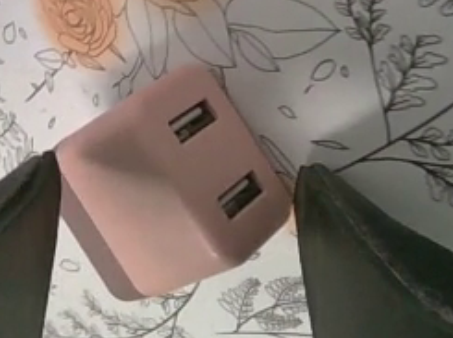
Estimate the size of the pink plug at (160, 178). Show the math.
Actual span ≈ 3.9 cm
Edge pixels: (115, 107), (220, 273)
Apparent span = √((220 - 115)² + (273 - 107)²) = 196 px
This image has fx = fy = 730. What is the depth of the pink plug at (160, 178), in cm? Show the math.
Distance from the camera = focal length × actual span / apparent span = 730 × 3.9 / 196 = 14.5 cm
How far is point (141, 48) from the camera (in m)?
0.170
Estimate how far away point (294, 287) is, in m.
0.169
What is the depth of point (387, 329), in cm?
8.1
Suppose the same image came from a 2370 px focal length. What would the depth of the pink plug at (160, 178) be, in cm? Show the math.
Distance from the camera = focal length × actual span / apparent span = 2370 × 3.9 / 196 = 47.2 cm
